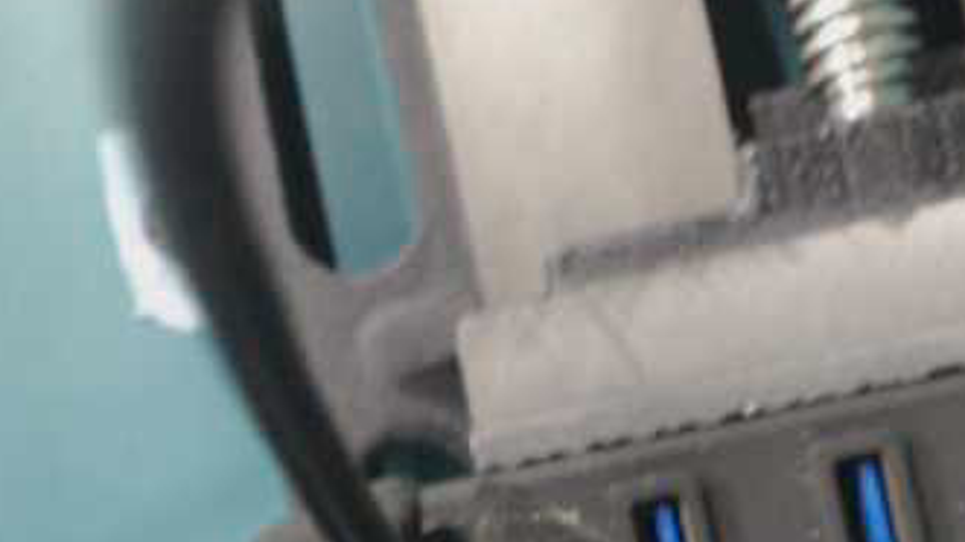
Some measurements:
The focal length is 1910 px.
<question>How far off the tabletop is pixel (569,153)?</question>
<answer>3.1 cm</answer>
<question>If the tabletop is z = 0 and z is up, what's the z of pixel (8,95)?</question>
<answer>0.0 cm</answer>
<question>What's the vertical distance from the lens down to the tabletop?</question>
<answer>25.3 cm</answer>
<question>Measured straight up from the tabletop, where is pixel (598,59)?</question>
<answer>3.1 cm</answer>
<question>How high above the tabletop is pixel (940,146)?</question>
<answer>5.0 cm</answer>
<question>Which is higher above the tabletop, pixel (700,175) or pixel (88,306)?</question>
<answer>pixel (700,175)</answer>
